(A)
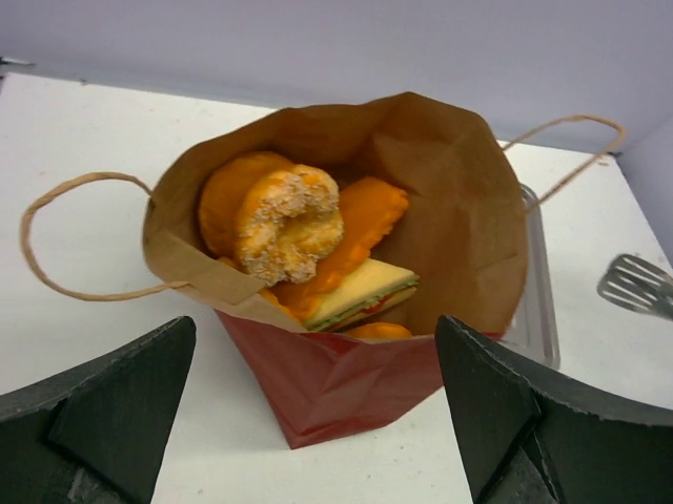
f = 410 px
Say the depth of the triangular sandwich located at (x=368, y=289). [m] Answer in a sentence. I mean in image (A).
The distance from the camera to the triangular sandwich located at (x=368, y=289) is 0.448 m.
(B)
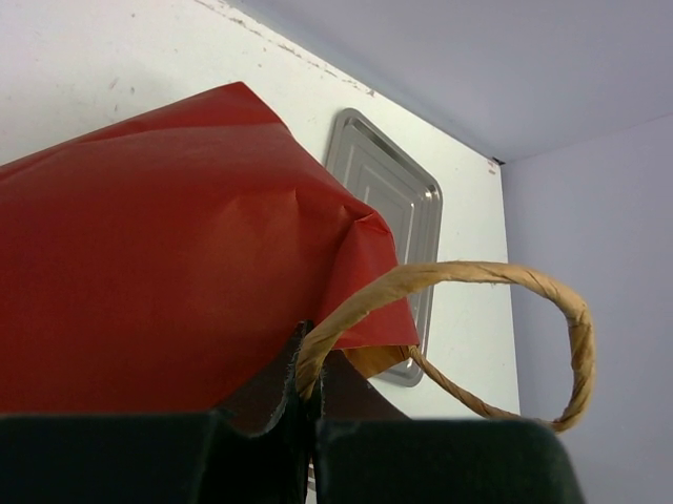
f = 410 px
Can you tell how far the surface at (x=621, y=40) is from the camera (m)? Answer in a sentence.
The estimated depth of the surface at (x=621, y=40) from the camera is 0.571 m.
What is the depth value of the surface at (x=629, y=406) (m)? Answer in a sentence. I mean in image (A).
Along the camera's viewing axis, the surface at (x=629, y=406) is 0.074 m out.
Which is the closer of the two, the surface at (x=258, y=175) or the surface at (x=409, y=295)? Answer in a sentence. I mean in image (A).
Checking the surface at (x=258, y=175) against the surface at (x=409, y=295), the one with less depth is the surface at (x=258, y=175).
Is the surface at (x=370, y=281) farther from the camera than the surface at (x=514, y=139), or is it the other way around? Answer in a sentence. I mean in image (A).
Between the surface at (x=514, y=139) and the surface at (x=370, y=281), the one that lies farther from the camera is the surface at (x=514, y=139).
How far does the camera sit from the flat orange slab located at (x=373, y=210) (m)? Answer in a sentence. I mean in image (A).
The depth of the flat orange slab located at (x=373, y=210) is 0.451 m.
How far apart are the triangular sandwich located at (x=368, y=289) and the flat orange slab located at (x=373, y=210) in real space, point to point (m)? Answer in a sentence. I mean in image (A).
The actual distance between the triangular sandwich located at (x=368, y=289) and the flat orange slab located at (x=373, y=210) is close to 0.087 m.
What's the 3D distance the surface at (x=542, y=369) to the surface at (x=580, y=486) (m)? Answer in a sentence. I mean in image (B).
distance from the surface at (x=542, y=369) to the surface at (x=580, y=486) is roughly 0.939 m
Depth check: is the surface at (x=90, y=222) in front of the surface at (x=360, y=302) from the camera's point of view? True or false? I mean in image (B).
False.
